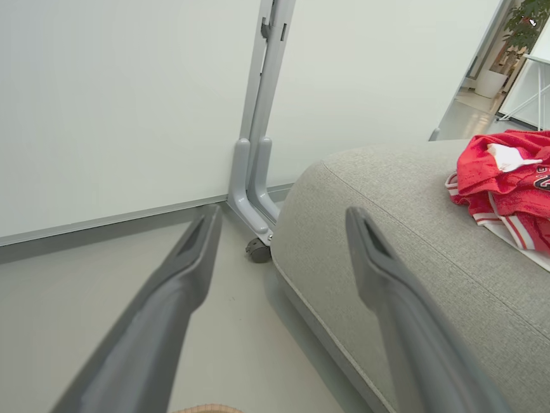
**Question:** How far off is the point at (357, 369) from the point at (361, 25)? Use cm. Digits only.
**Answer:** 75.2

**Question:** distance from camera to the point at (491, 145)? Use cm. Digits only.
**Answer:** 41.1

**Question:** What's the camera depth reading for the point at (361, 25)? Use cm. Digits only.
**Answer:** 75.3

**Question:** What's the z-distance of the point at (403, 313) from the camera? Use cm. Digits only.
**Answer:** 7.2

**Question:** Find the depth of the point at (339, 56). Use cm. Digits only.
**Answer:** 77.0

